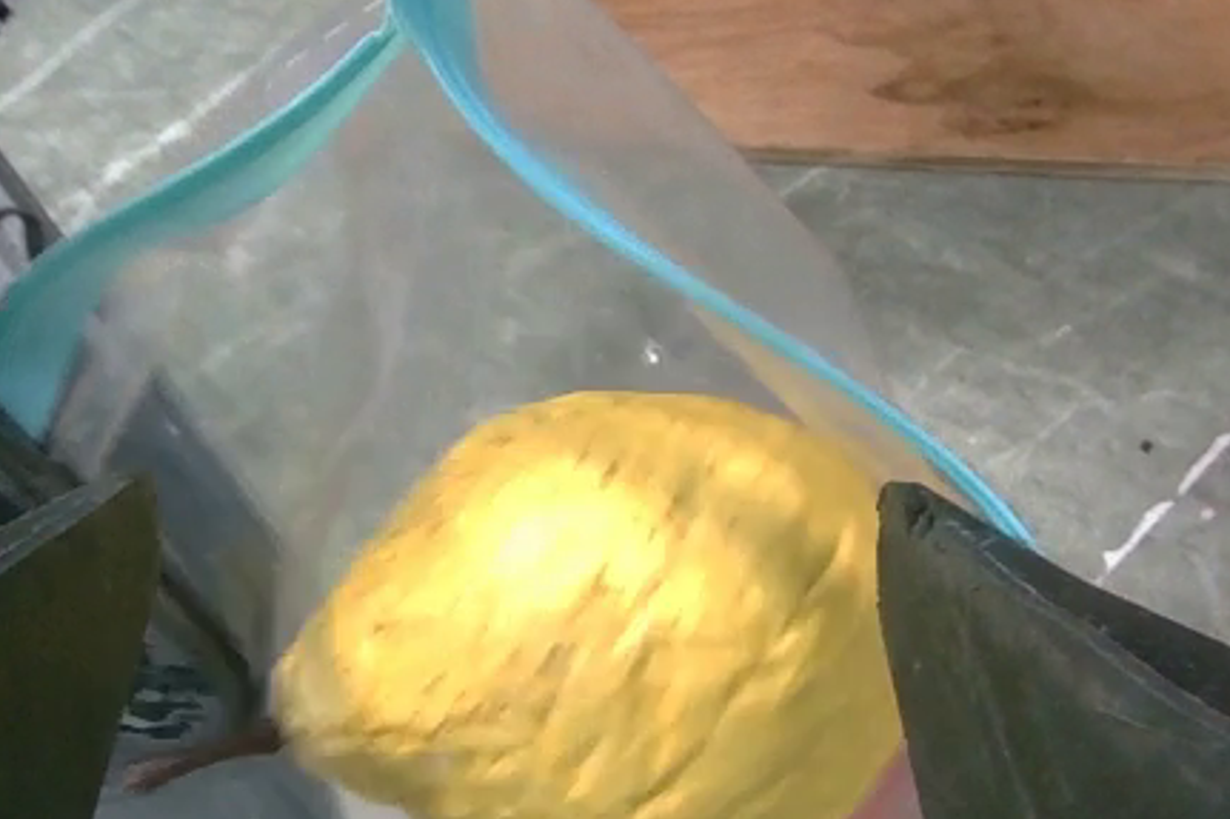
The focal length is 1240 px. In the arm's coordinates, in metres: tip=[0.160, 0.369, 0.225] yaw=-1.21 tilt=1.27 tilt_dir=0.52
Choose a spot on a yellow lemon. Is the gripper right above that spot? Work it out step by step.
Yellow lemon: at (609, 643)
Spot straight below the gripper: (614, 553)
Gap right in the picture ≈ 0.000 m
Gap up in the picture ≈ -0.013 m
Picture right, in the arm's axes = (cos(yaw), sin(yaw)) = (cos(-1.21), sin(-1.21)) = (0.353, -0.936)
Picture up, in the arm's axes = (-sin(yaw), cos(yaw)) = (0.936, 0.353)
Move = gap right · picture right + gap up · picture up = 0.000 · (0.353, -0.936) + (-0.013) · (0.936, 0.353) = (-0.012, -0.005) m
Target = tip + move = (0.160, 0.369) + (-0.012, -0.005) = (0.148, 0.364) m
Length of the move = √((-0.012)² + (-0.005)²) = 0.013 m
Lined up (within 0.02 m)? 0.013 < 0.02, so yes
